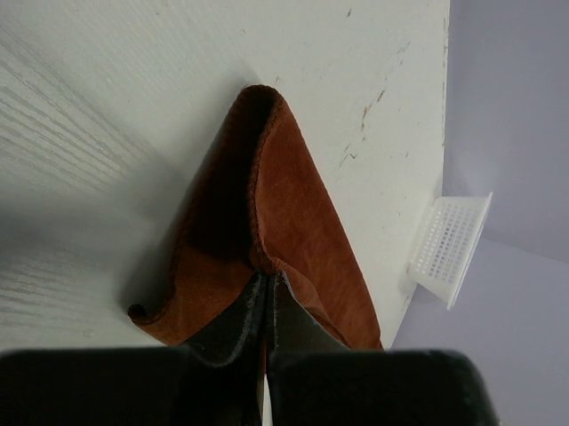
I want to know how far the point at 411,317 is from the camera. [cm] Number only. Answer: 101.3
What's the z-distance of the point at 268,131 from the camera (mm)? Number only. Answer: 179
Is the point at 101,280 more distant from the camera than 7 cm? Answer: yes
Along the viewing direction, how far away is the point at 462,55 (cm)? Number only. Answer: 51.5
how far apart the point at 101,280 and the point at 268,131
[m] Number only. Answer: 0.104
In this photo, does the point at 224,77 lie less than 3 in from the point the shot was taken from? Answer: no
